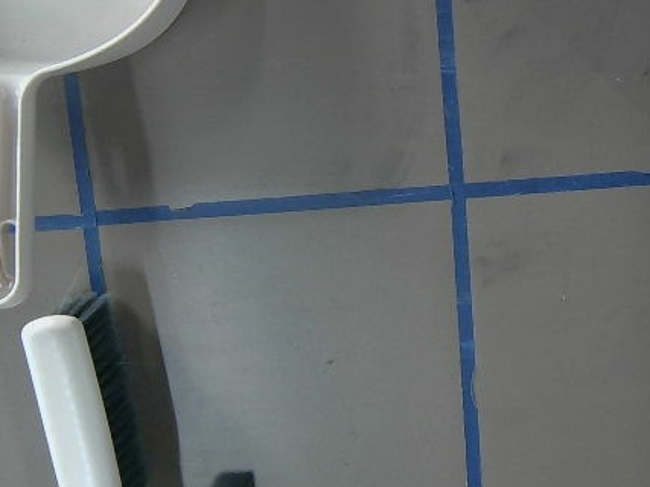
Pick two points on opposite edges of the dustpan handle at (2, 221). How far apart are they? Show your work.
Actual span ≈ 12.9 cm
Opposite edges: (2, 81), (2, 306)
Span in the image = 306 - 81 = 225 px
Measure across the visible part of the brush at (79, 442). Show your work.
Actual span ≈ 5.5 cm
Opposite edges: (49, 450), (136, 428)
Span in the image = √((136 - 49)² + (450 - 428)²) = 90 px
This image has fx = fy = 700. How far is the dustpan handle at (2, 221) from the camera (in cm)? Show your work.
Depth = focal length · actual span / span in the image = 700 · 12.9 / 225 = 40.1 cm
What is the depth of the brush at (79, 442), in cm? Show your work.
Depth = focal length · actual span / span in the image = 700 · 5.5 / 90 = 42.8 cm
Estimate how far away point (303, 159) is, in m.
0.456
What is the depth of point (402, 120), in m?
0.451
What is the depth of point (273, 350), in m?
0.475
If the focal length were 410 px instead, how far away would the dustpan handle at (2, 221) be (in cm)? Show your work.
Depth = focal length · actual span / span in the image = 410 · 12.9 / 225 = 23.5 cm
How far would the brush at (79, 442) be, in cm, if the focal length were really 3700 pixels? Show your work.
Depth = focal length · actual span / span in the image = 3700 · 5.5 / 90 = 226.1 cm
